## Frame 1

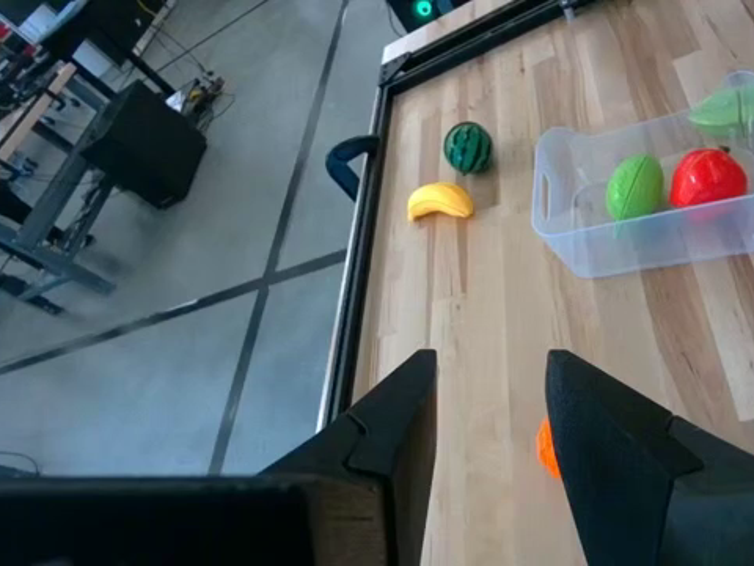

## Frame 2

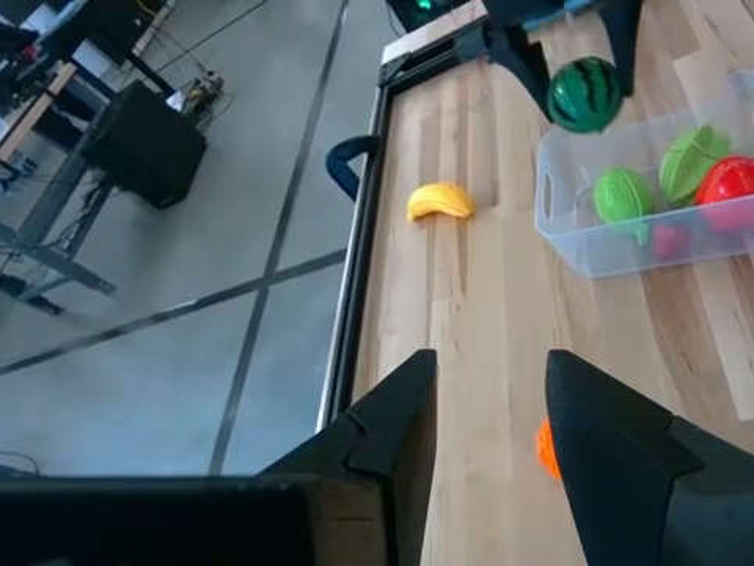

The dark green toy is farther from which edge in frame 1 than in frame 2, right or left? right
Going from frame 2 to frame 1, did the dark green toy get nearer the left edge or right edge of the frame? left edge
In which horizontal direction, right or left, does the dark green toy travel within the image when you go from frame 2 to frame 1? left
